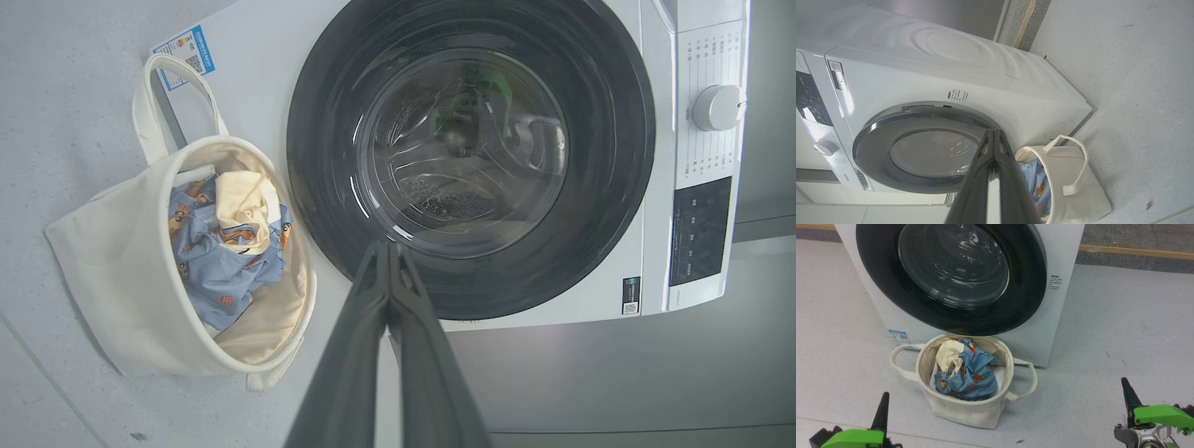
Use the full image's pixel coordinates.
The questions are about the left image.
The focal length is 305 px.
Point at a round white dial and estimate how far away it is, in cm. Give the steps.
Position in the image: (717, 107)
Opposite edges: (716, 84), (716, 130)
Apparent span = 130 - 84 = 46 px
Actual span ≈ 6.3 cm
Distance = focal length · actual span / apparent span = 305 · 6.3 / 46 = 41.8 cm
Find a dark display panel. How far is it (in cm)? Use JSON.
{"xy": [698, 229], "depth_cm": 48.3}
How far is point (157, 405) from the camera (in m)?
0.462
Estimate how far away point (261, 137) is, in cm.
49.2
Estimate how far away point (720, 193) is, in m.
0.457
